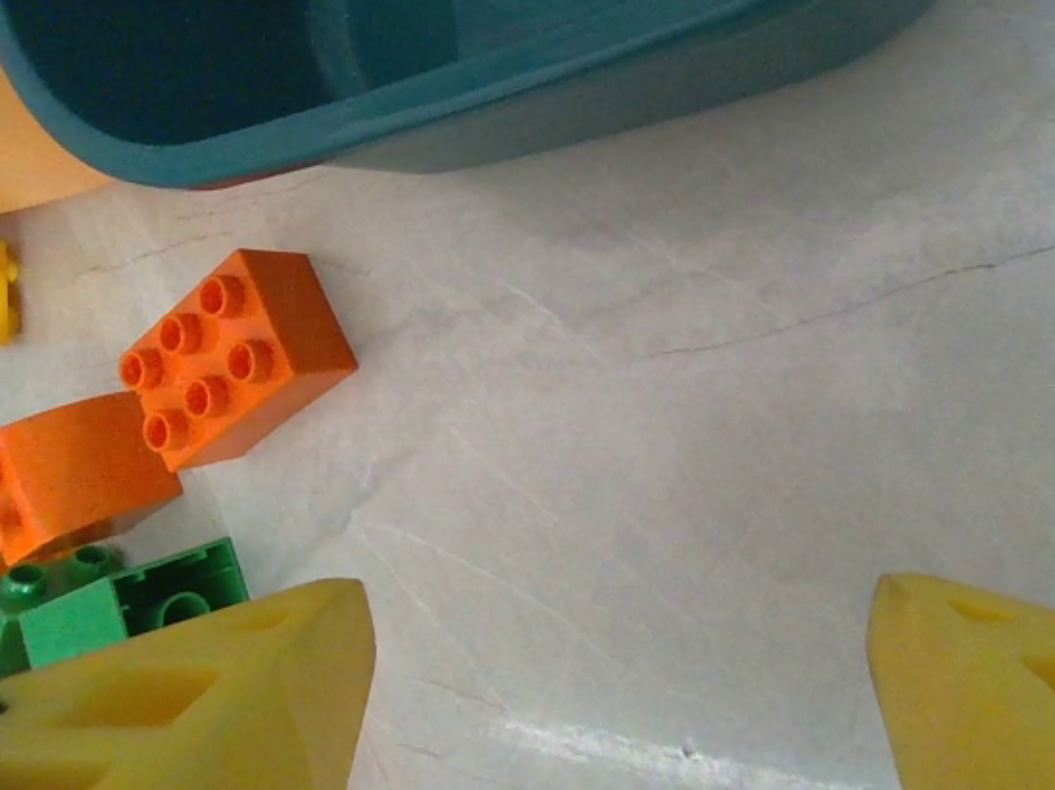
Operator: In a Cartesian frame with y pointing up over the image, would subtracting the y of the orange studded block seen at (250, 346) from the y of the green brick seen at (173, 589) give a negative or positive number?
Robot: negative
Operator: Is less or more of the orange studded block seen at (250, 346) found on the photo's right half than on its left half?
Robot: less
